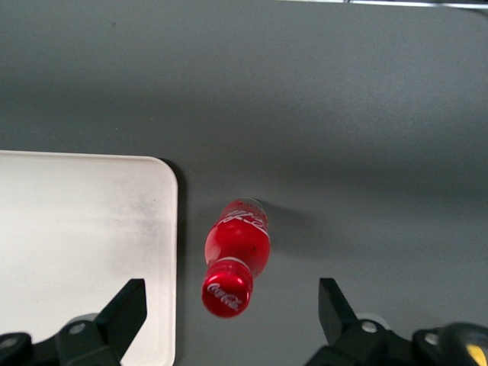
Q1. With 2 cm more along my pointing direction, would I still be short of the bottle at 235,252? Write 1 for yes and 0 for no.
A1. 1

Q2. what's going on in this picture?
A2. a small red coca-cola bottle stands on a grey surface next to a white tray-like object, with black gripper fingers at the bottom edge.

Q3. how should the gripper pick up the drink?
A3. gently, around its sides

